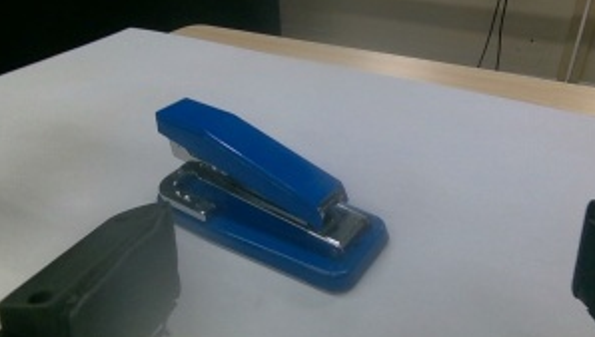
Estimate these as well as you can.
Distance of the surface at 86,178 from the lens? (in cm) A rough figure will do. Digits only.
30

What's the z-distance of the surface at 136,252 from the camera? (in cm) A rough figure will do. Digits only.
8

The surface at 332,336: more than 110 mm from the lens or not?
yes

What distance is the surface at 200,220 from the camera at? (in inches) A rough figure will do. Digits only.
9

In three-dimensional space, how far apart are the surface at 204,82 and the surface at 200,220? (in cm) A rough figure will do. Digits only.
22

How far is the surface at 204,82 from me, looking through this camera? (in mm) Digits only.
420

